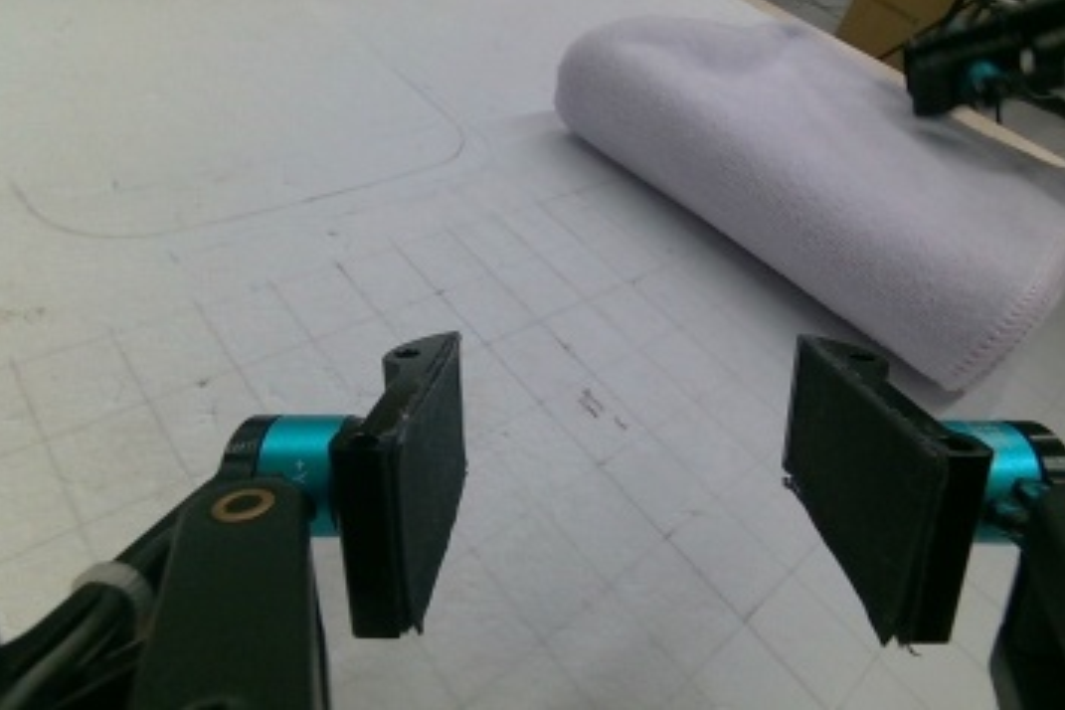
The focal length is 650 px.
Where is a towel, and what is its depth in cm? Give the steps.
Position in the image: (827, 186)
Opposite edges: (569, 50), (1061, 299)
Size in the image = √((1061 − 569)² + (299 − 50)²) = 551 px
Actual size ≈ 18.8 cm
Depth = focal length × actual size / size in the image = 650 × 18.8 / 551 = 22.2 cm
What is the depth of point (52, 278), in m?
0.16
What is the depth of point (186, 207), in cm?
19.0
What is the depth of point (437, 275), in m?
0.19
